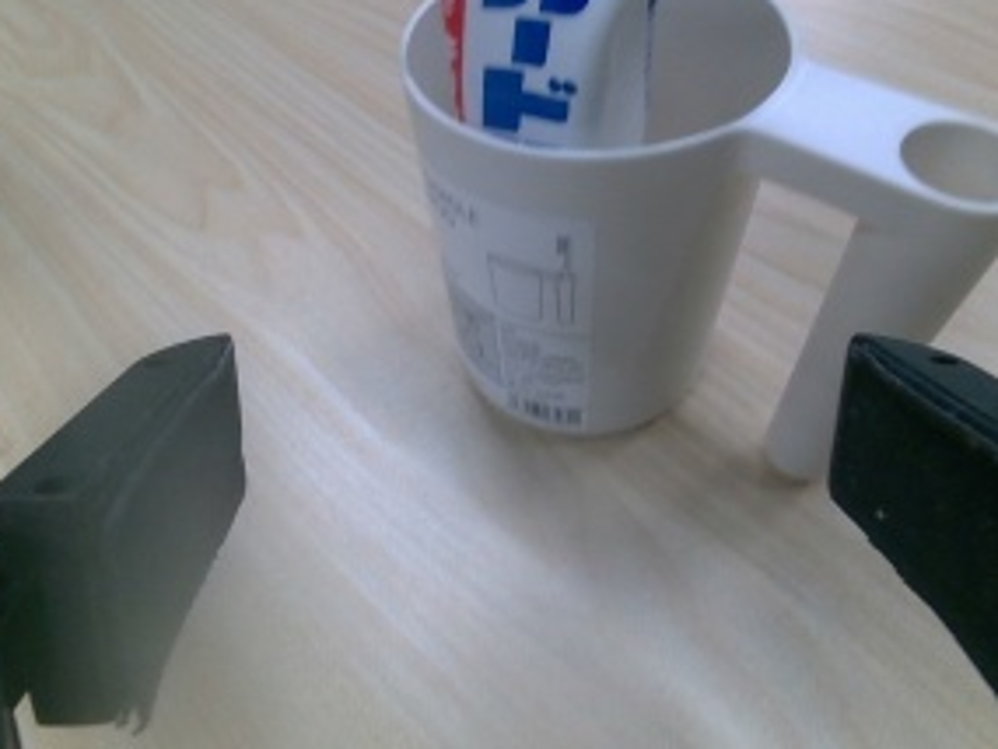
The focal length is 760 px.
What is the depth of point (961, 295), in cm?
12.8
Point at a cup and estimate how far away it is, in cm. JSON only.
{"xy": [590, 236], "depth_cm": 13.8}
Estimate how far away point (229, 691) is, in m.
0.171
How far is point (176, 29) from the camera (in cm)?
35.6
